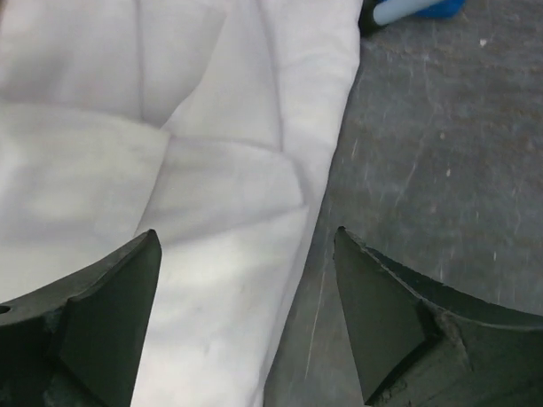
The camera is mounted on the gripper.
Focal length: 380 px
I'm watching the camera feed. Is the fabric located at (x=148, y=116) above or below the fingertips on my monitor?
The fabric located at (x=148, y=116) appears above the fingertips in the photo.
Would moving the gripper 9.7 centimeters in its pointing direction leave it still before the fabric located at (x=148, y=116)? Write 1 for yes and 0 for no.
1
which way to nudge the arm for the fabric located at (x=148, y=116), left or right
That's left.
